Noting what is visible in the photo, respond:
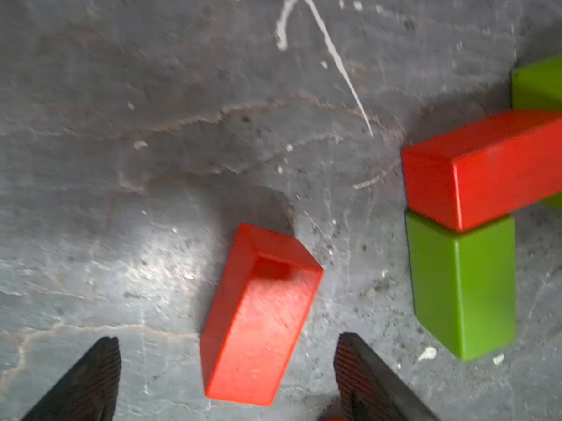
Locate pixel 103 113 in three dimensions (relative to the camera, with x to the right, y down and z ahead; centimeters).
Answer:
(-6.8, -3.4, 10.5)

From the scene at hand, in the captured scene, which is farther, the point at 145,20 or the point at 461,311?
the point at 461,311

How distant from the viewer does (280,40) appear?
0.119m

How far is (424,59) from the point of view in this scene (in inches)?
5.64

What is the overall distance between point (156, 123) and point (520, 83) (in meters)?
0.163

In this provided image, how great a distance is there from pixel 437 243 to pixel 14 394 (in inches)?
7.72

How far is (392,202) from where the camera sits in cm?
16.0

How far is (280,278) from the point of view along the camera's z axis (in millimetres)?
116

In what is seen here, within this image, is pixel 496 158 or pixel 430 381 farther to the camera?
pixel 430 381

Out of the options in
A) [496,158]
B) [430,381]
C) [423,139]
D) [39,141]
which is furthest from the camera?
[430,381]

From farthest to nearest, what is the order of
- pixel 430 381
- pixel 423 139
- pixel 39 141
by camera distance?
pixel 430 381 > pixel 423 139 > pixel 39 141

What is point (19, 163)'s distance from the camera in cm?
10.0

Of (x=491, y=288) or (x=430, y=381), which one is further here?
(x=430, y=381)

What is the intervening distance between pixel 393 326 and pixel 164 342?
4.75 inches

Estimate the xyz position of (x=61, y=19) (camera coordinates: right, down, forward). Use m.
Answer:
(-0.077, -0.063, 0.091)

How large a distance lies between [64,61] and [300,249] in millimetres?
113

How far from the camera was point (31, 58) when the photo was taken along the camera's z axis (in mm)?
92

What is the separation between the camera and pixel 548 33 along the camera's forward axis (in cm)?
16.0

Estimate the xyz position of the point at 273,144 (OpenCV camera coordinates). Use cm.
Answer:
(-0.4, -2.7, 13.1)

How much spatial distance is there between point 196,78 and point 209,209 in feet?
0.167

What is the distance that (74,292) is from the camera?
0.120 m

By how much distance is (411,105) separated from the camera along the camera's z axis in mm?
148

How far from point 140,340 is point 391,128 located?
146 millimetres
